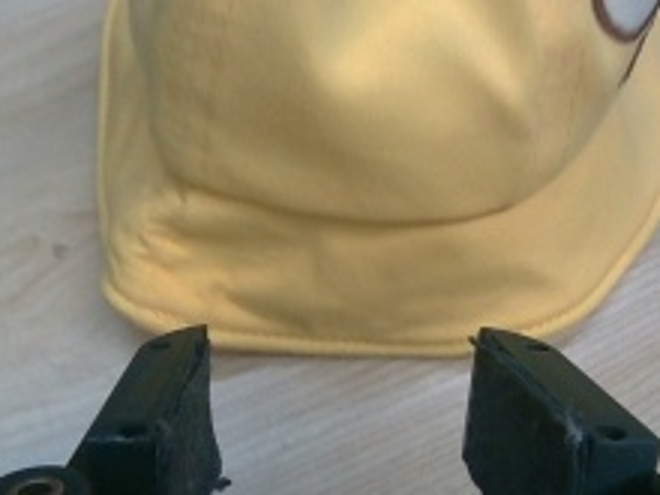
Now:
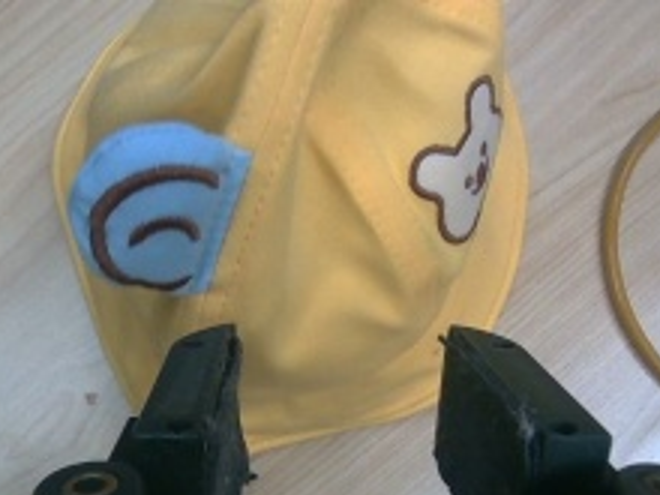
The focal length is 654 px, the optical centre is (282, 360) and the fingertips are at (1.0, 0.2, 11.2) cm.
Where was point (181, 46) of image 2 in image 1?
out of view
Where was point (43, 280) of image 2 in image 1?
[56, 121]
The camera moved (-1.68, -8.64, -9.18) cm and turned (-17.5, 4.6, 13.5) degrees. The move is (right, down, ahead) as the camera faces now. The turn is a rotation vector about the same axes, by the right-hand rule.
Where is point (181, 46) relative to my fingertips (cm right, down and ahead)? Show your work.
Match in image 1: out of view, so can't triangulate
Depth by eye ~ 18.2 cm
Right of the camera = (x - centre x) * depth / focal length = (181 - 282) * 18.2 / 654 = -2.8 cm
Down from the camera = (y - centre y) * depth / focal length = (46 - 360) * 18.2 / 654 = -8.7 cm
Offset = (right, down, depth) - fingertips = (-2.8, -8.7, 18.2) - (1.0, 0.2, 11.2) = (-3.8, -8.9, 7.0) cm
Between the fingers? no
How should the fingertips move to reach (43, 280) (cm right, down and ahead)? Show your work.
Match in image 1: (56, 121)
Lens distortion: small
With the camera's turn undone = (56, 121) rotated by (17.5, -4.6, -13.5) degrees = (-137, -71)
Disparity in y = -71 - 280 = -351 px
Pixels from centre = -71 - 360 = -431 px
Depth = (focal length * move down - pixels from centre * move ahead) / disparity = (654 * (-8.64) - (-431) * (-9.18)) / (-351) = (-5650.56 - 3956.58) / (-351) = -9607.14 / (-351) = 27.4 cm
Right of the camera = (x - centre x) * depth / focal length = (43 - 282) * 27.4 / 654 = -10.0 cm
Down from the camera = (y - centre y) * depth / focal length = (280 - 360) * 27.4 / 654 = -3.4 cm
Offset = (right, down, depth) - fingertips = (-10.0, -3.4, 27.4) - (1.0, 0.2, 11.2) = (-11.0, -3.6, 16.2) cm
Between the fingers? no
